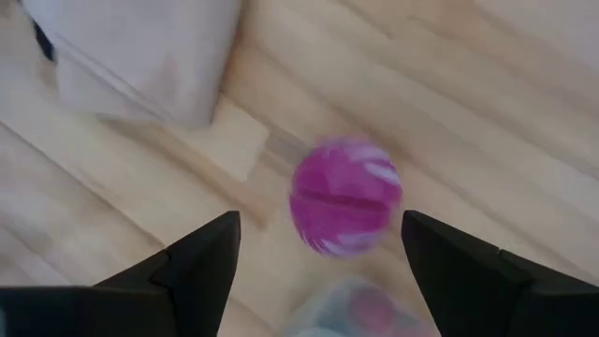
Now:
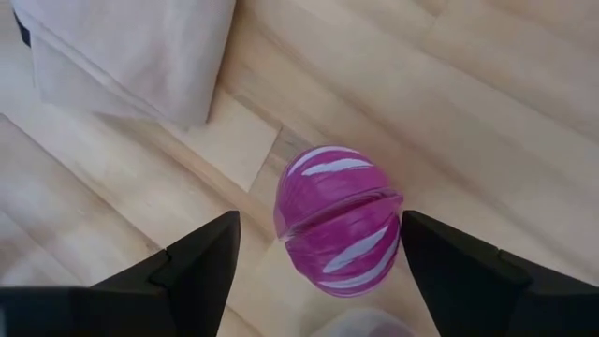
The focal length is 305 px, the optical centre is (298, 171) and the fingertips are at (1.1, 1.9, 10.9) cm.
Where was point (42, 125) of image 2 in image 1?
[45, 133]
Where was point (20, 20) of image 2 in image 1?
[47, 37]
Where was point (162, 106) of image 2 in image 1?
[173, 109]
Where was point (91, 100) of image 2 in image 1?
[107, 105]
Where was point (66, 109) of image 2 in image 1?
[72, 116]
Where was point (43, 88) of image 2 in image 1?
[64, 97]
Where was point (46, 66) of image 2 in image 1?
[69, 77]
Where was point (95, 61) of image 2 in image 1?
[116, 71]
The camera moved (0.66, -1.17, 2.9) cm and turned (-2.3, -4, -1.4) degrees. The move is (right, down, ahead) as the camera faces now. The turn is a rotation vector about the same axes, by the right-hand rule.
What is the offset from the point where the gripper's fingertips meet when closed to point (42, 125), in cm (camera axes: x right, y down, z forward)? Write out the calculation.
Match in image 1: (45, 133)
Lens distortion: small
Corrected for the turn = (45, 133) rotated by (2.3, 4, 1.4) degrees = (79, 117)
Parallax in x = 79 - 42 = 37 px
Pixels from centre = 79 - 298 = -219 px
Depth = (focal length * move right - pixels from centre * move ahead) / parallax = (305 * 0.66 - (-219) * 2.9) / 37 = (201.3 - (-635.1)) / 37 = 836.4 / 37 = 22.6 cm
Right of the camera: about -19.2 cm
Down from the camera: about -3.4 cm
Offset = (right, down, depth) - fingertips = (-19.2, -3.4, 22.6) - (1.1, 1.9, 10.9) = (-20.3, -5.3, 11.7) cm
Between the fingers? no
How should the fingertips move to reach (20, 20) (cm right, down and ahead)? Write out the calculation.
Match in image 1: (47, 37)
Lens distortion: small
Corrected for the turn = (47, 37) rotated by (2.3, 4, 1.4) degrees = (80, 24)
Parallax in x = 80 - 20 = 60 px
Pixels from centre = 80 - 298 = -218 px
Depth = (focal length * move right - pixels from centre * move ahead) / parallax = (305 * 0.66 - (-218) * 2.9) / 60 = (201.3 - (-632.2)) / 60 = 833.5 / 60 = 13.9 cm
Right of the camera: about -12.8 cm
Down from the camera: about -7.0 cm
Offset = (right, down, depth) - fingertips = (-12.8, -7.0, 13.9) - (1.1, 1.9, 10.9) = (-13.9, -8.9, 3.0) cm
Between the fingers? no
